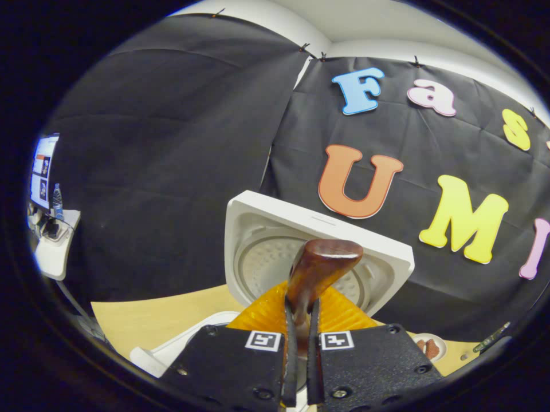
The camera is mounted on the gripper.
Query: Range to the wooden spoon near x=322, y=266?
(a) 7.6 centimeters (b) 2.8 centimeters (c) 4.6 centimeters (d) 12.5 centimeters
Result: a
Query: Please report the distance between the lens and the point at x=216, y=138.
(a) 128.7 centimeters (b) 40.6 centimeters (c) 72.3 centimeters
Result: c
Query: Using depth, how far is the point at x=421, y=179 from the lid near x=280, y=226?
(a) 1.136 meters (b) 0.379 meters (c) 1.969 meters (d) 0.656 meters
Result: d
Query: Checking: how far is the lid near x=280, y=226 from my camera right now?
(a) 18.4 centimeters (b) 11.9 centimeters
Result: a
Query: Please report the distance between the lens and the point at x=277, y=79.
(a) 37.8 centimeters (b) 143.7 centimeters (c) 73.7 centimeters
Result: c
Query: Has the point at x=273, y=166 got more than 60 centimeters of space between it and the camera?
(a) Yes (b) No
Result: a
